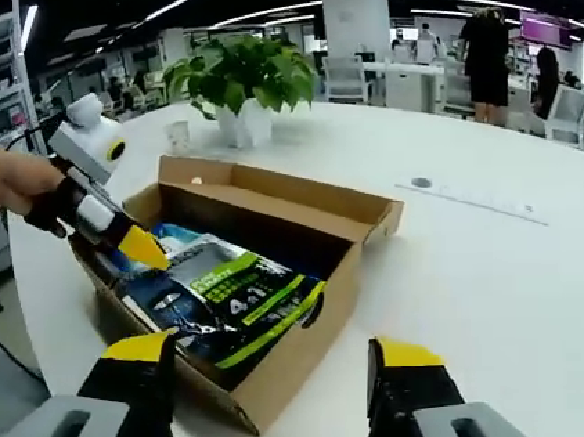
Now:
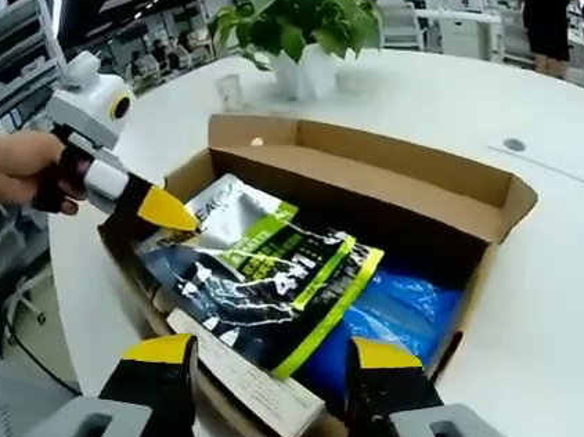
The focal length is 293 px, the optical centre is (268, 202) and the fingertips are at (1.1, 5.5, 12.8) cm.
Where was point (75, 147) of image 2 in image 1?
[72, 179]
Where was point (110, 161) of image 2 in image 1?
[100, 197]
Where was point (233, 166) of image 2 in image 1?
[176, 197]
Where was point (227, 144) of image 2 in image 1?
[173, 180]
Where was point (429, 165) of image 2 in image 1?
[335, 199]
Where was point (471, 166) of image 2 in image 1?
[368, 198]
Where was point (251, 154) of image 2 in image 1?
[191, 188]
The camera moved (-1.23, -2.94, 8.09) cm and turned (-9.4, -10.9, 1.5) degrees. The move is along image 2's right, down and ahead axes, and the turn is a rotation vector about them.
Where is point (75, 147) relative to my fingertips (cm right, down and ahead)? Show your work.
In image 1: (72, 179)
Lens distortion: too large to triangulate
Depth ≈ 19.9 cm
Right of the camera ≈ -15.8 cm
Down from the camera ≈ -4.5 cm
Offset = (right, down, depth) - fingertips = (-15.8, -4.5, 19.9) - (1.1, 5.5, 12.8) = (-16.9, -10.0, 7.1) cm
Would the fingertips close on that exact spot? no
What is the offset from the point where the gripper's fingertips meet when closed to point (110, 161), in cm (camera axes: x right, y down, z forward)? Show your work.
In image 1: (100, 197)
Lens distortion: too large to triangulate
Depth ≈ 21.0 cm
Right of the camera ≈ -12.8 cm
Down from the camera ≈ -3.4 cm
Offset = (right, down, depth) - fingertips = (-12.8, -3.4, 21.0) - (1.1, 5.5, 12.8) = (-13.9, -8.9, 8.2) cm
Would the fingertips close on that exact spot? no
